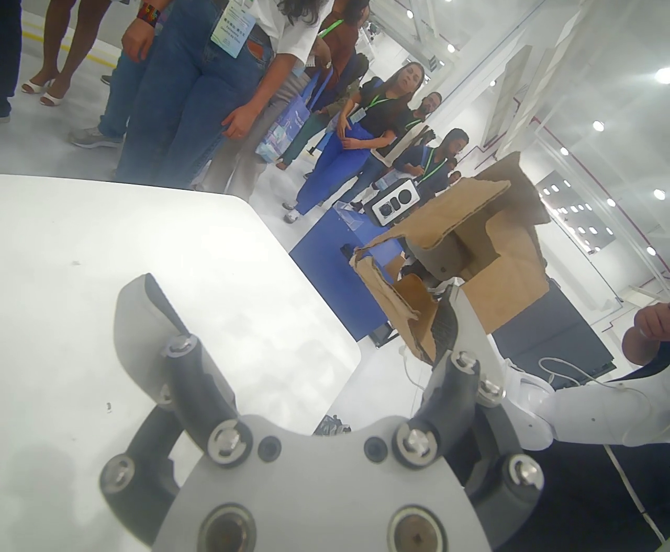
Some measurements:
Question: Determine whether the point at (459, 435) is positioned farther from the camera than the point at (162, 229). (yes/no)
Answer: No

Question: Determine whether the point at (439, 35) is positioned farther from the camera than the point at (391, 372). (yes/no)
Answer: Yes

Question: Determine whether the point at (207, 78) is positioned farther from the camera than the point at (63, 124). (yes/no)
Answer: No

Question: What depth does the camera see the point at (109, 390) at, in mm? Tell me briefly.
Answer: Roughly 277 millimeters from the viewpoint.

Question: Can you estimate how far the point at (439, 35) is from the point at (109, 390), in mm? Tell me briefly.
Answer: Somewhere around 7018 millimeters.

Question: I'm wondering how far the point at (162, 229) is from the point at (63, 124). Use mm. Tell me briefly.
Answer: Around 1577 millimeters.

